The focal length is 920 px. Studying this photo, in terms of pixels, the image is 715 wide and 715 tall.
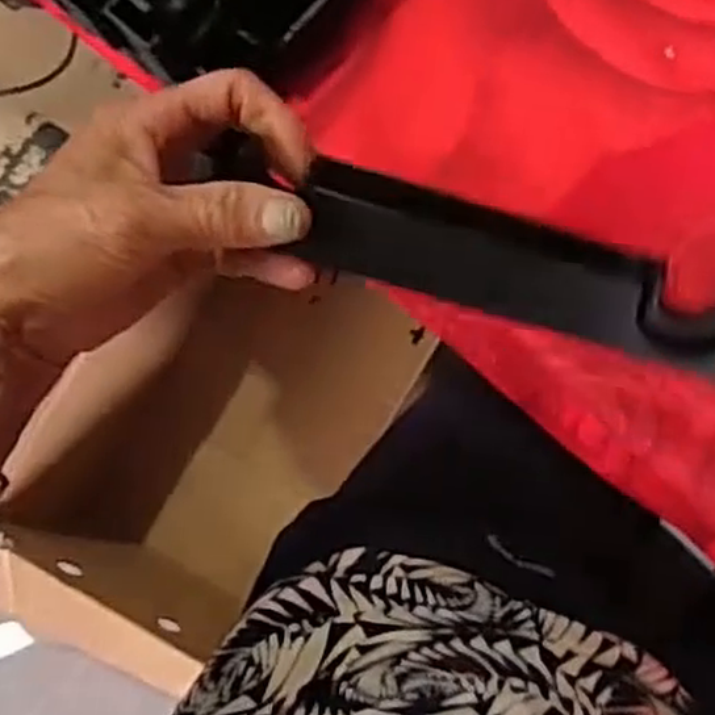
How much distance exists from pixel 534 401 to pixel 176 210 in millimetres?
245

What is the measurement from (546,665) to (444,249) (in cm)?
20.7

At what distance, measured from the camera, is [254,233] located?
1.011 ft

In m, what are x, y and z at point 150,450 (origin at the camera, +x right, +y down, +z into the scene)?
(-0.196, 0.090, 0.933)

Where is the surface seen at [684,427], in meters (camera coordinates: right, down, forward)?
(0.141, 0.030, 0.378)

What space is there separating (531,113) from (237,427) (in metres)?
0.572

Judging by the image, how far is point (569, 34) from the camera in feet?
1.361

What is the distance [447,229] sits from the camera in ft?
1.046

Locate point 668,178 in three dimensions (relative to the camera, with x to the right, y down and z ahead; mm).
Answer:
(138, -79, 390)

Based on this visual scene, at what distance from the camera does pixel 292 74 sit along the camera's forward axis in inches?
16.33

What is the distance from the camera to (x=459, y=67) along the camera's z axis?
42.0cm

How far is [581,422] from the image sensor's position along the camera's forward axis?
0.476m

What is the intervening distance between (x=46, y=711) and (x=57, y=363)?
2.381 ft

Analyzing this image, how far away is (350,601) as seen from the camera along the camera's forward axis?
17.73 inches

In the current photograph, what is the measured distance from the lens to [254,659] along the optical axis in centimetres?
44.7

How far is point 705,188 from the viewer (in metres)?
0.386
